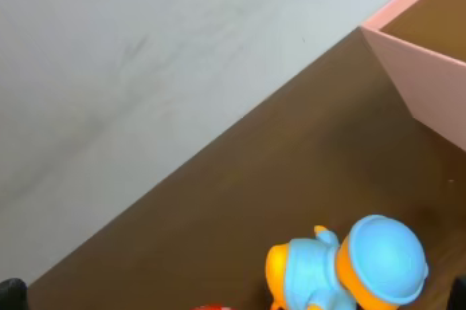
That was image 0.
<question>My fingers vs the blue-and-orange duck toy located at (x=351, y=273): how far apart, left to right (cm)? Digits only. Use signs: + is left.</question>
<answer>-6.5</answer>
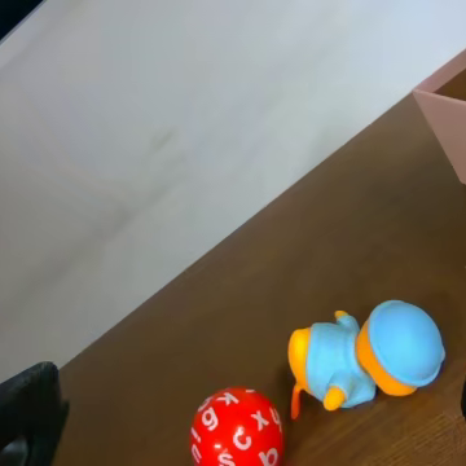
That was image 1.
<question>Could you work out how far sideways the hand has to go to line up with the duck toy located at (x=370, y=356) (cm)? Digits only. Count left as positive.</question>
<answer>-6.4</answer>
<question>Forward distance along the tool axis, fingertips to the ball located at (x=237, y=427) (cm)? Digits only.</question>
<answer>11.3</answer>
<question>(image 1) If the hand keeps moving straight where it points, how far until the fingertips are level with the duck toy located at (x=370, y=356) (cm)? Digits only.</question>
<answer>13.0</answer>
